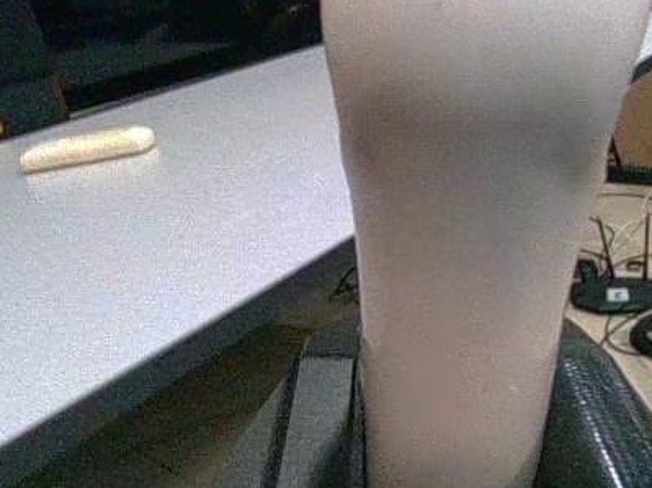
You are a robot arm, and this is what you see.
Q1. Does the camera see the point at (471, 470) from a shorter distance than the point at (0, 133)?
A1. Yep.

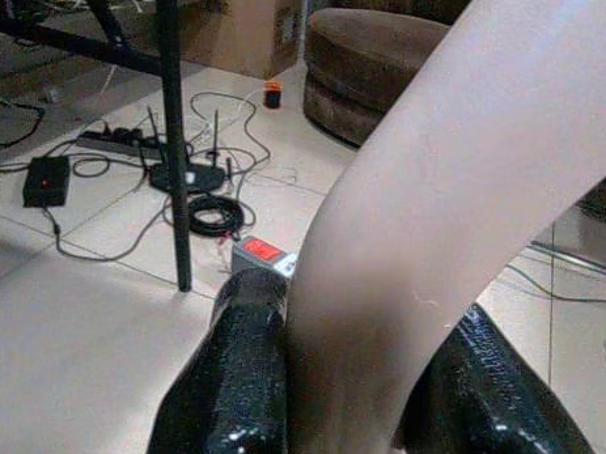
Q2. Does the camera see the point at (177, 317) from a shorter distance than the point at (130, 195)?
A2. Yep.

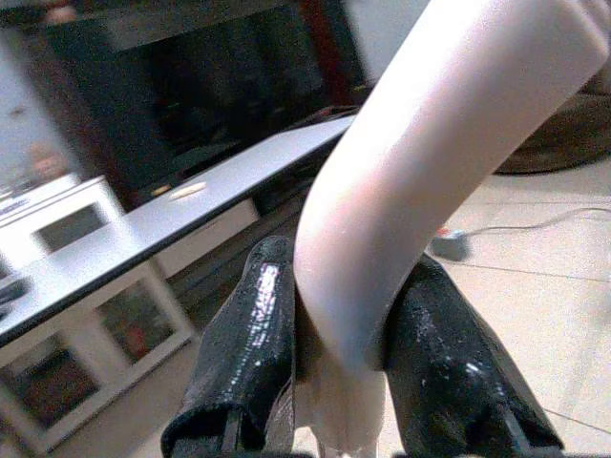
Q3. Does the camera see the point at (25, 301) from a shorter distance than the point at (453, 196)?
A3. Nope.

